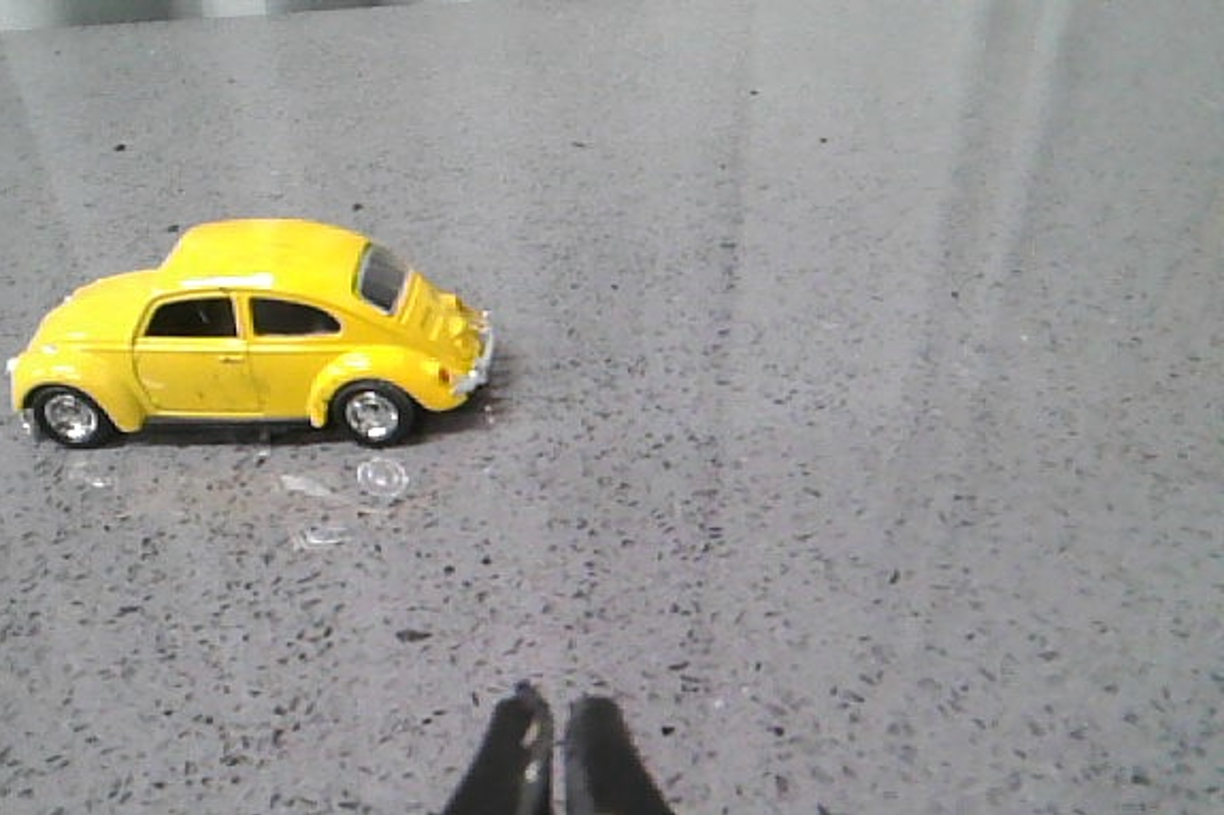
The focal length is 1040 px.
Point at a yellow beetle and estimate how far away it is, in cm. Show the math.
Position in the image: (271, 320)
Edge pixels: (37, 333), (490, 333)
Size in pixels = 490 - 37 = 453 px
Physical size ~ 10.4 cm
Depth = focal length * physical size / size in pixels = 1040 * 10.4 / 453 = 23.9 cm
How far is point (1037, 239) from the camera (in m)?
0.310
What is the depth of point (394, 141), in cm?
40.5
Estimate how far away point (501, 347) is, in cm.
27.3
